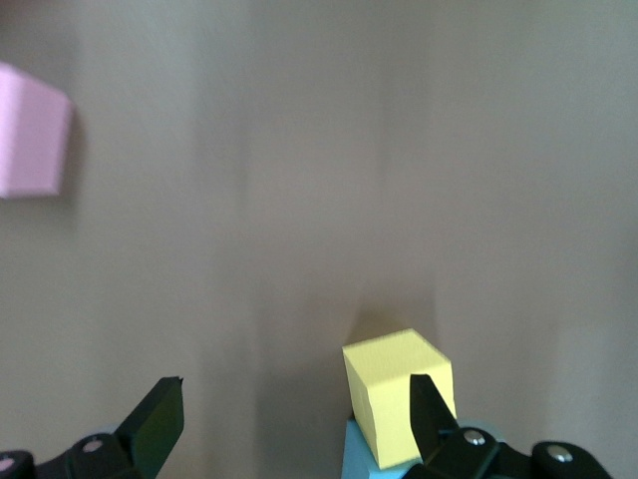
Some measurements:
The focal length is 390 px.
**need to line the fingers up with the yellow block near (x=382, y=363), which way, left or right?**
Right.

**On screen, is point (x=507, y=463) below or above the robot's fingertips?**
Below.

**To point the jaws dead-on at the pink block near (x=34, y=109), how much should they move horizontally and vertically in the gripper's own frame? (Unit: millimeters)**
138 millimeters to the left, 123 millimeters up.

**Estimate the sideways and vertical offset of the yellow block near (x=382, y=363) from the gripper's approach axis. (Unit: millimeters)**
53 millimeters to the right, 34 millimeters down.

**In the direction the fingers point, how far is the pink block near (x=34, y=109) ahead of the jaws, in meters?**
0.051 meters.

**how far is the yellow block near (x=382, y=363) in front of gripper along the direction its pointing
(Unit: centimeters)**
9.2 centimeters.

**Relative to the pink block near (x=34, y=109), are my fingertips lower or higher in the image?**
Lower.

